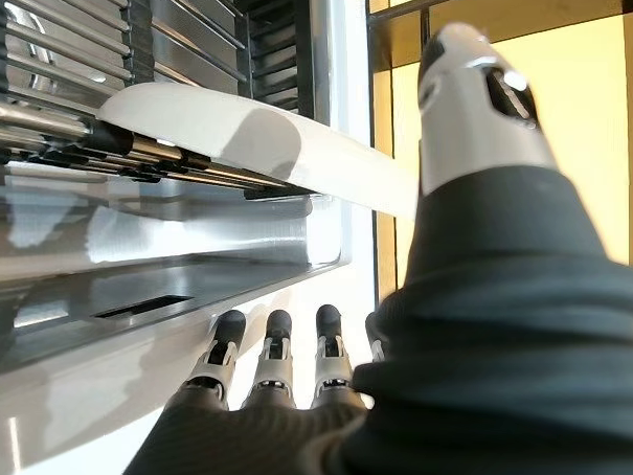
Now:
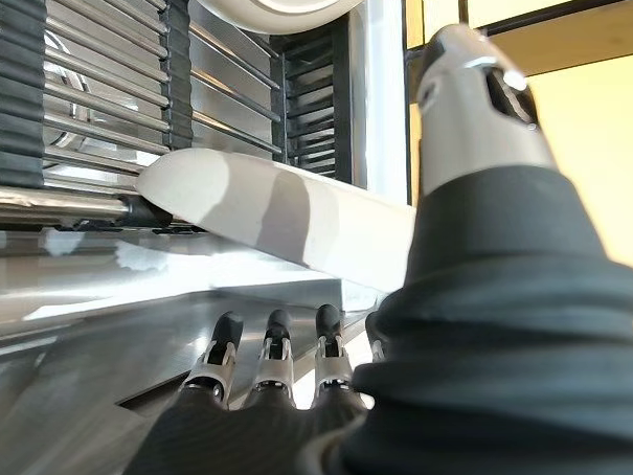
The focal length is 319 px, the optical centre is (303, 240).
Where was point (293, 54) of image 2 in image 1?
[257, 14]
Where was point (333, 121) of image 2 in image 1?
[296, 81]
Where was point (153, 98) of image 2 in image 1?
[114, 46]
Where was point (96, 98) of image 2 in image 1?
[58, 42]
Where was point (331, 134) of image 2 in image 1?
[294, 94]
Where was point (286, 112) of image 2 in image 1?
[251, 72]
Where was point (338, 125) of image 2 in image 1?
[301, 84]
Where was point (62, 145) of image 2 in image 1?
[25, 86]
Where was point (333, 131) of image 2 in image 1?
[296, 90]
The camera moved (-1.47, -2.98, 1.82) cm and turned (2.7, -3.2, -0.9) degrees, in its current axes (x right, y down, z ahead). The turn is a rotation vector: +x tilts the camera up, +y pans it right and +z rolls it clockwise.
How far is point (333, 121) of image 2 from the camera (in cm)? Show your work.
In image 1: (296, 81)
Lens distortion: small
Without the rotation = (296, 81) rotated by (-2.7, 3.2, 0.9) degrees = (316, 99)
Disparity in y = 99 - 121 = -22 px
Pixels from centre = 99 - 240 = -141 px
Depth = (focal length * move down - pixels from centre * move ahead) / disparity = (319 * (-2.98) - (-141) * 1.82) / (-22) = (-950.62 - (-256.62)) / (-22) = -694 / (-22) = 31.5 cm
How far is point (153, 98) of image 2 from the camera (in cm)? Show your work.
In image 1: (114, 46)
Lens distortion: small
Without the rotation = (114, 46) rotated by (-2.7, 3.2, 0.9) degrees = (145, 69)
Disparity in y = 69 - 98 = -29 px
Pixels from centre = 69 - 240 = -171 px
Depth = (focal length * move down - pixels from centre * move ahead) / disparity = (319 * (-2.98) - (-171) * 1.82) / (-29) = (-950.62 - (-311.22)) / (-29) = -639.4 / (-29) = 22.0 cm
